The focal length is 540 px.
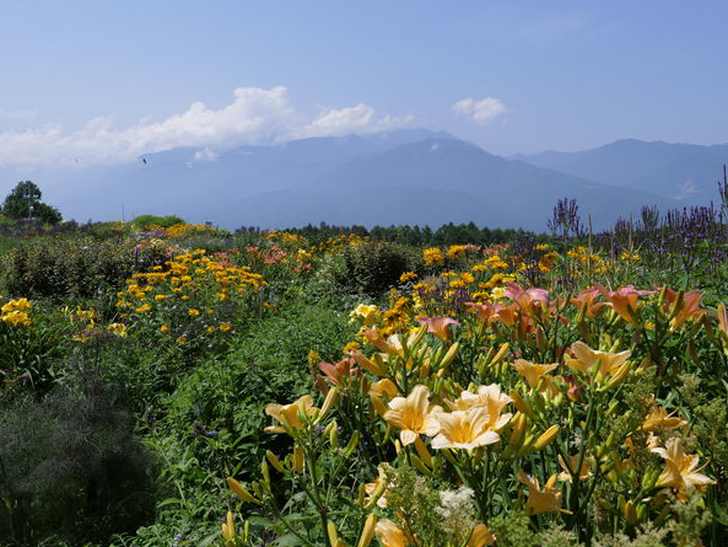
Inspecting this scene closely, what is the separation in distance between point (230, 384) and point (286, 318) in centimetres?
189

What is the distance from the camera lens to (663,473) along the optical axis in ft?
3.07

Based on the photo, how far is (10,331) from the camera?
4.51 m

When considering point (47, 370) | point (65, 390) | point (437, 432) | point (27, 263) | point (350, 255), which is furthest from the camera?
point (350, 255)

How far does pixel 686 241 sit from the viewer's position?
4.62m

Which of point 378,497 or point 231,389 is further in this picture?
point 231,389

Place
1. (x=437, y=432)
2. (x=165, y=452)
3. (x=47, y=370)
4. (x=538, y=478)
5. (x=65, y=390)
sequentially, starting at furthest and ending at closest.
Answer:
1. (x=47, y=370)
2. (x=65, y=390)
3. (x=165, y=452)
4. (x=538, y=478)
5. (x=437, y=432)

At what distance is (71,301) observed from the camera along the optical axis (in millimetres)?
6531

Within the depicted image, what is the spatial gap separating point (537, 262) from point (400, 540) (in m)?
4.16

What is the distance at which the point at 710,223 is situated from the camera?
203 inches

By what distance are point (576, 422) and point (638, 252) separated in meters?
4.42

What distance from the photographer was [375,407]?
3.79 ft

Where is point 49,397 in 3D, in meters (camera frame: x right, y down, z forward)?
(-2.12, 0.84, 3.57)

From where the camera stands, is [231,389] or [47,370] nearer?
[231,389]

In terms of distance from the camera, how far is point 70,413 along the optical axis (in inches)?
116

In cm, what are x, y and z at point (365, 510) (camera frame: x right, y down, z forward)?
(0, 44, 99)

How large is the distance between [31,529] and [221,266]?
3.95m

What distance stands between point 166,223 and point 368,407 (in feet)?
65.3

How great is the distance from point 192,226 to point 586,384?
1666 centimetres

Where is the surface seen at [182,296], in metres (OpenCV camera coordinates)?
(-2.04, 0.26, 5.97)

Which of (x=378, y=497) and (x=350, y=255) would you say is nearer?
(x=378, y=497)

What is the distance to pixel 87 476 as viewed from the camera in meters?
2.69

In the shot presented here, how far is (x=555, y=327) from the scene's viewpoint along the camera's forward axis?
142 centimetres
